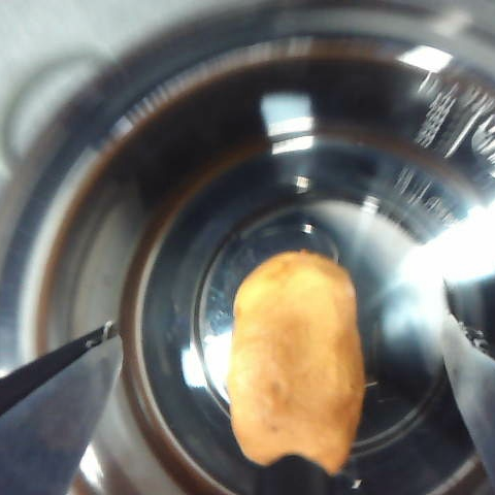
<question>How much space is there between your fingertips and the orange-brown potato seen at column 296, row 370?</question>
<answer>2.2 centimetres</answer>
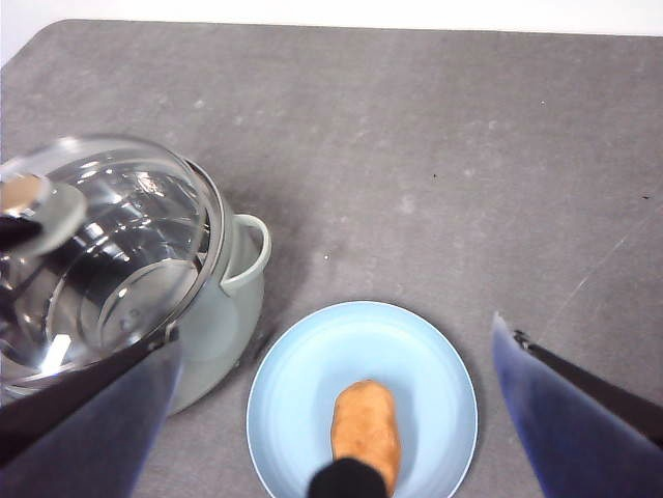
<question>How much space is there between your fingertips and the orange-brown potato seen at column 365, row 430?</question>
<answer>27.5 centimetres</answer>
